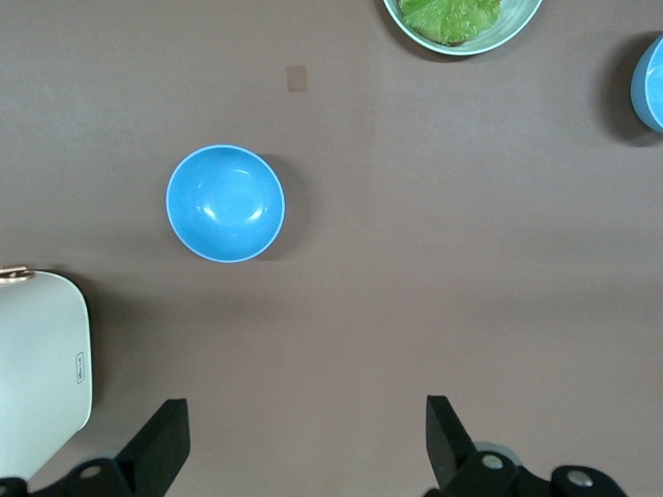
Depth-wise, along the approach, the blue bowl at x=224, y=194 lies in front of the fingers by 35 centimetres.
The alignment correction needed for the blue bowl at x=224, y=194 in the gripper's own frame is 13 centimetres left and 11 centimetres up.
